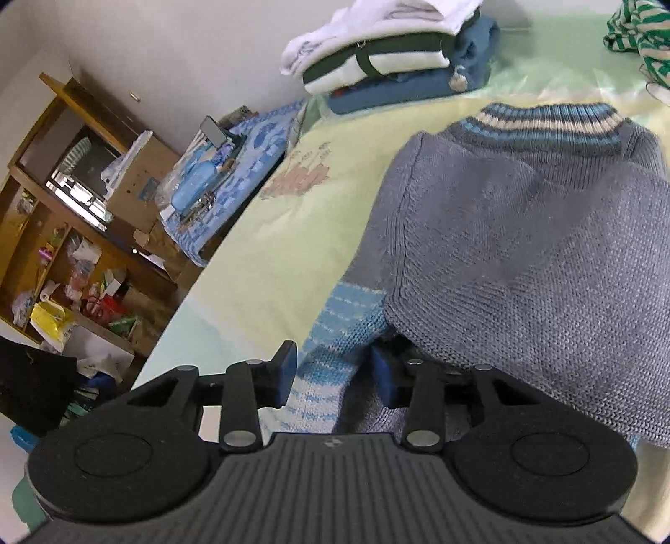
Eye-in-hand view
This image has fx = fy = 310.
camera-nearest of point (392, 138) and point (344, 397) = Point (344, 397)
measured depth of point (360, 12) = 29.0 centimetres
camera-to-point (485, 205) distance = 17.3 centimetres
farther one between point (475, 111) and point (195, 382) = Point (475, 111)
